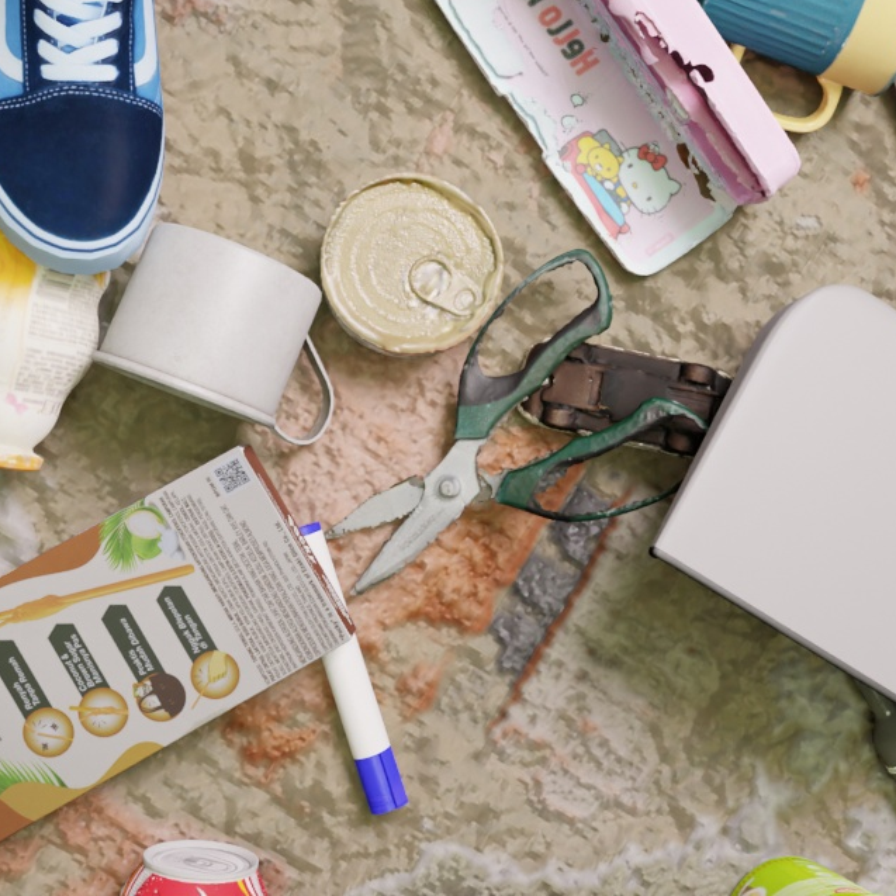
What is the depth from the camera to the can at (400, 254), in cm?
62.4
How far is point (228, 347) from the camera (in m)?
0.558
